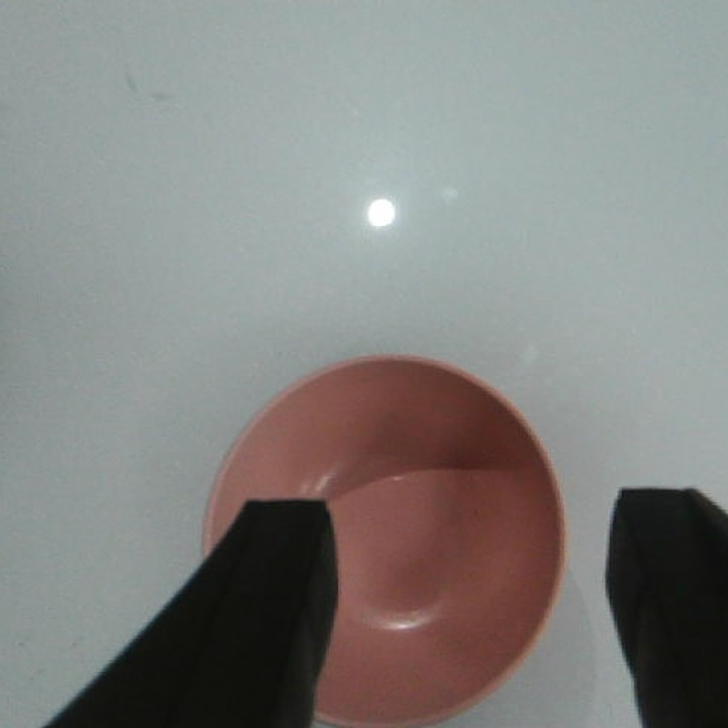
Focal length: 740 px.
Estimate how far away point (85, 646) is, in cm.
32.1
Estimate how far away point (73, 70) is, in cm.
42.3
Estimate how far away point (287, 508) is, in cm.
10.5
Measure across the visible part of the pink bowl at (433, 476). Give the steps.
Real size ≈ 13.4 cm
Edge pixels: (297, 384), (498, 684)
Size in pixels = √((498 − 297)² + (684 − 384)²) = 361 px
